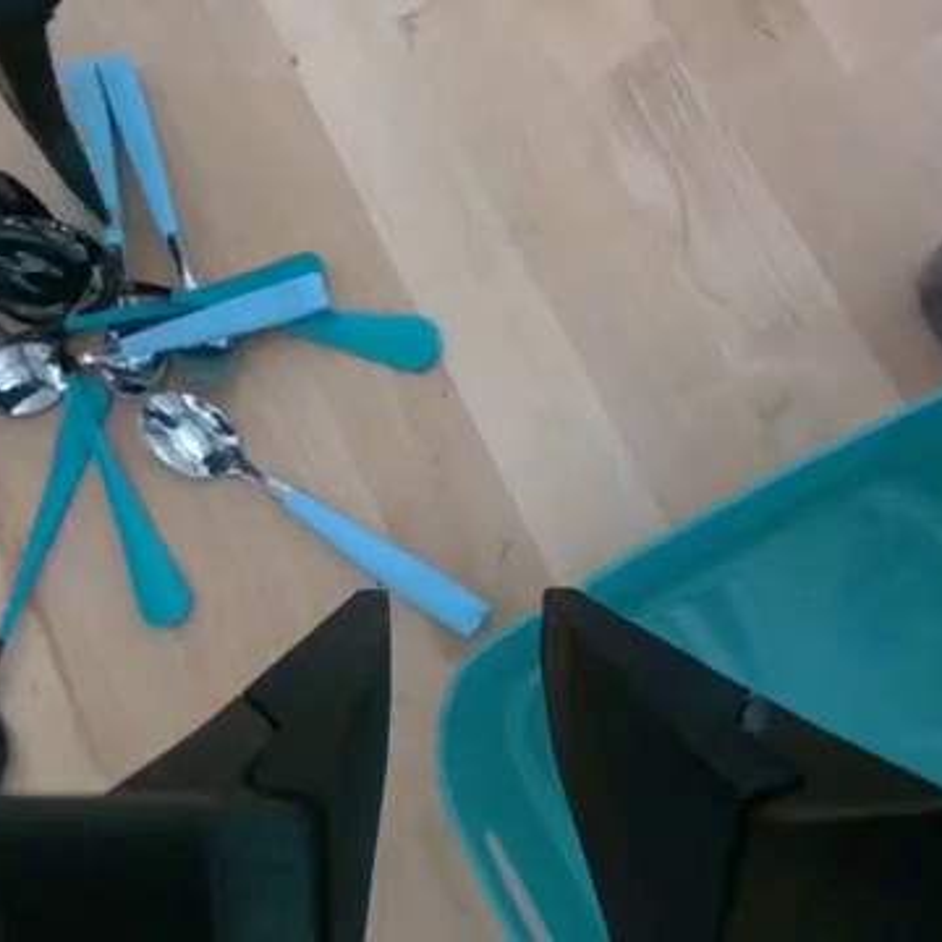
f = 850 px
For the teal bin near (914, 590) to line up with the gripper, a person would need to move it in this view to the left.
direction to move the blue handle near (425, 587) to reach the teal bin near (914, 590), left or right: right
